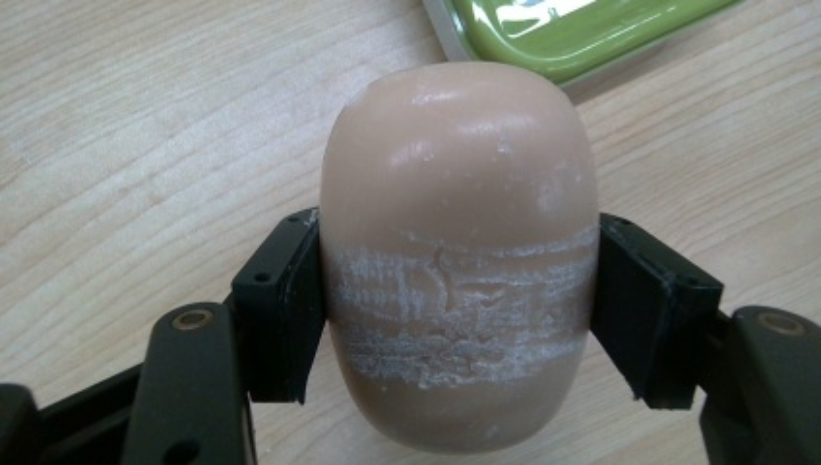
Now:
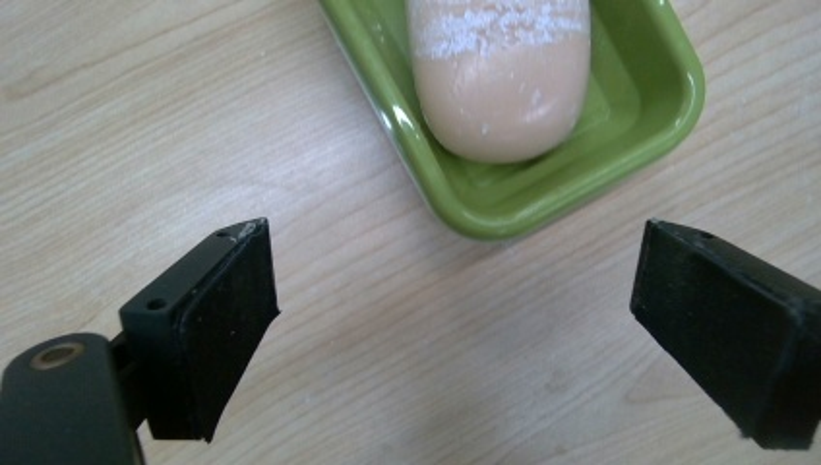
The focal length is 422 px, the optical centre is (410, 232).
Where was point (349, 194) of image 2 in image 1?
[349, 43]
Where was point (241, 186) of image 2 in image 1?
[209, 22]
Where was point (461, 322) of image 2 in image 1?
hidden
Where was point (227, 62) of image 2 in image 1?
out of view
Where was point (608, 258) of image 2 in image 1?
[645, 145]
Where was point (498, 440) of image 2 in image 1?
hidden
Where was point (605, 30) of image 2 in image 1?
out of view
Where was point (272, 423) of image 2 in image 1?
hidden
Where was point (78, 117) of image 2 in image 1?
out of view
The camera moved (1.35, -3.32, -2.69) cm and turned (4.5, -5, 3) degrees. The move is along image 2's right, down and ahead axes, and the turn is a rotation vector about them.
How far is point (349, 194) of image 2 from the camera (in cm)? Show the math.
In image 1: (349, 43)
Lens distortion: small
With the camera's turn undone = (349, 43) rotated by (-4.5, 5, -3) degrees = (379, 85)
Parallax in y = 85 - 194 = -109 px
Pixels from centre = 85 - 232 = -147 px
Depth = (focal length * move down - pixels from centre * move ahead) / parallax = (422 * (-3.32) - (-147) * (-2.69)) / (-109) = (-1401.04 - 395.43) / (-109) = -1796.47 / (-109) = 16.5 cm
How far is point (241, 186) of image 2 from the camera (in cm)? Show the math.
In image 1: (209, 22)
Lens distortion: small
With the camera's turn undone = (209, 22) rotated by (-4.5, 5, -3) degrees = (249, 78)
Parallax in y = 78 - 186 = -108 px
Pixels from centre = 78 - 232 = -154 px
Depth = (focal length * move down - pixels from centre * move ahead) / parallax = (422 * (-3.32) - (-154) * (-2.69)) / (-108) = (-1401.04 - 414.26) / (-108) = -1815.3 / (-108) = 16.8 cm
